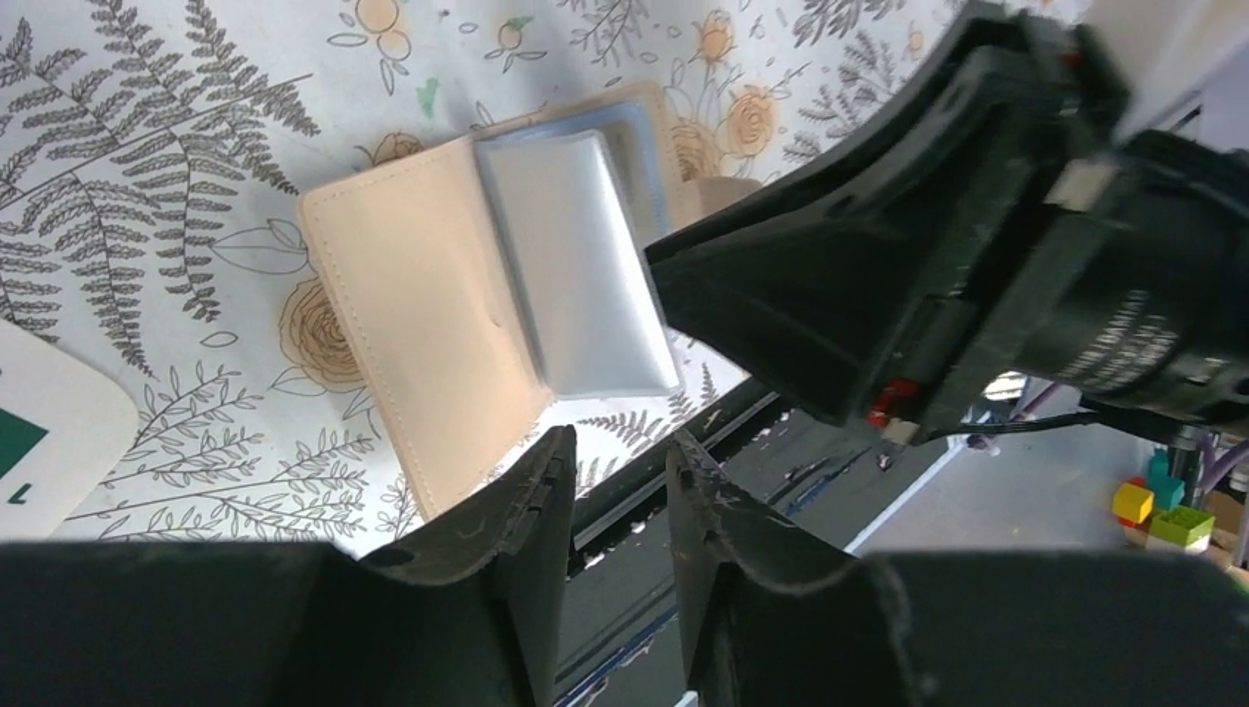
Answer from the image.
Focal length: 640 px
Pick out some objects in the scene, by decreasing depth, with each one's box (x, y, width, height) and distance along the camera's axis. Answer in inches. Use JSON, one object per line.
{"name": "teal toy block", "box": [1146, 476, 38, 35], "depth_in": 26.2}
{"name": "yellow toy block", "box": [1112, 483, 43, 40], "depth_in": 25.9}
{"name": "green toy block", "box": [1149, 505, 65, 41], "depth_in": 25.4}
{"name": "white card", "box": [0, 321, 138, 220], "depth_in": 6.8}

